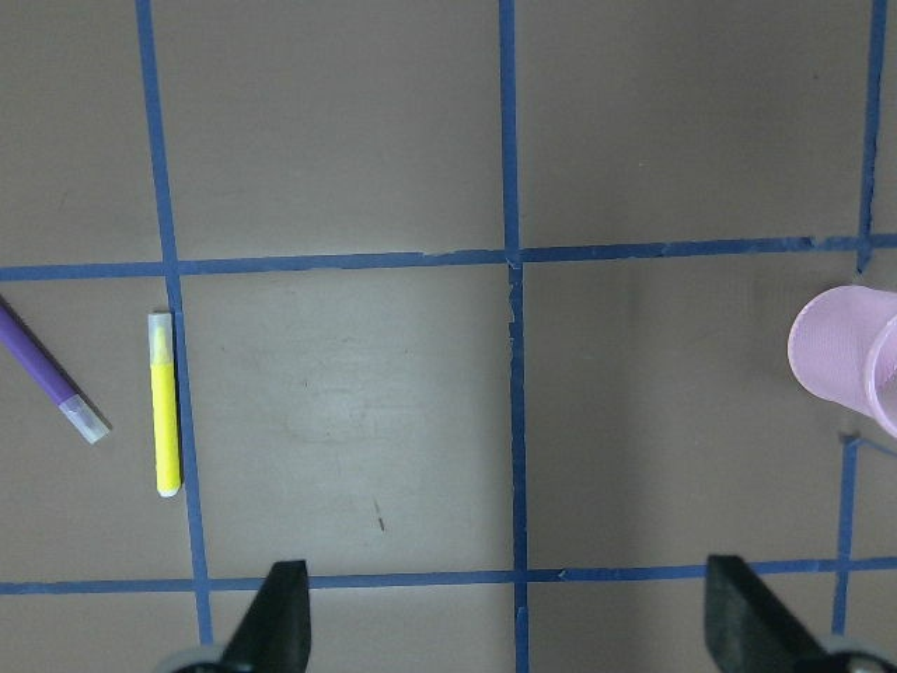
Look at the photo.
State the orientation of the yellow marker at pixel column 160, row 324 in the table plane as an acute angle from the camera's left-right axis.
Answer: 90°
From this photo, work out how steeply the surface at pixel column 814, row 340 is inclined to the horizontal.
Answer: 88°
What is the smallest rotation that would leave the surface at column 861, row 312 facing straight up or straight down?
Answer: 88°
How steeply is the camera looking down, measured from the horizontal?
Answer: 81°
